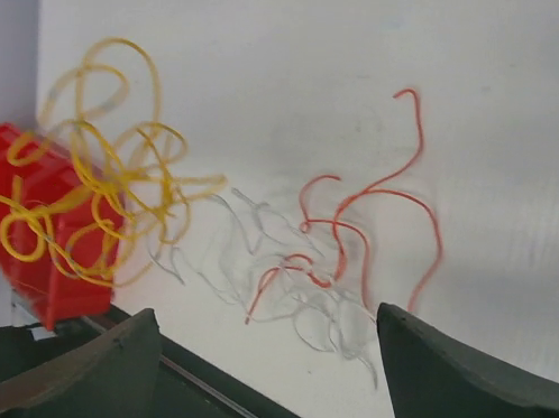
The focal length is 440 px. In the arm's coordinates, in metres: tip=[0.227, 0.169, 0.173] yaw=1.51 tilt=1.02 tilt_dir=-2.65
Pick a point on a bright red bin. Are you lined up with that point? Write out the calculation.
Bright red bin: pixel (58, 296)
Spot straight below the gripper: (444, 277)
Error right in the picture: about -0.409 m
Error up in the picture: about -0.042 m
Picture right, in the arm's axes = (cos(yaw), sin(yaw)) = (cos(1.51), sin(1.51)) = (0.061, 0.998)
Picture up, in the arm's axes = (-sin(yaw), cos(yaw)) = (-0.998, 0.061)
Move = error right * picture right + error up * picture up = -0.409 * (0.061, 0.998) + (-0.042) * (-0.998, 0.061) = (0.017, -0.411) m
Target = tip + move = (0.227, 0.169) + (0.017, -0.411) = (0.244, -0.242) m
Length of the move = sqrt(0.017^2 + (-0.411)^2) = 0.411 m
Lined up (within 0.02 m)? 0.411 >= 0.02, so no
